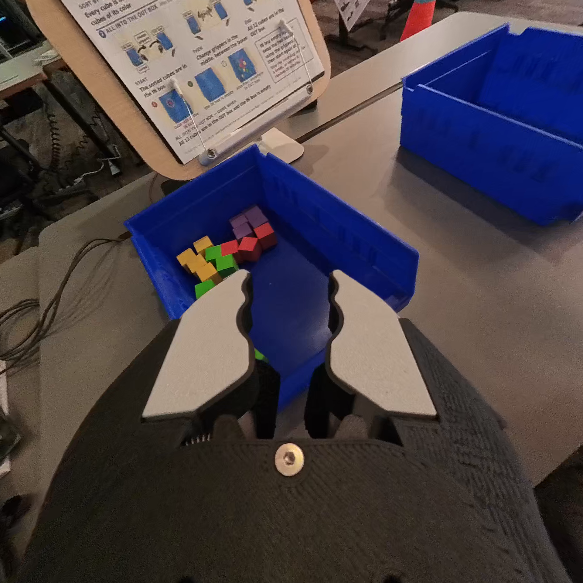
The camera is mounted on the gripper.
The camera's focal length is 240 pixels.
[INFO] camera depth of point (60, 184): 2.01 m.
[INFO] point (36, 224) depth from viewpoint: 1.86 m.
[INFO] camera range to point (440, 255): 0.33 m.
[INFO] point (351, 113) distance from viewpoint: 0.53 m.
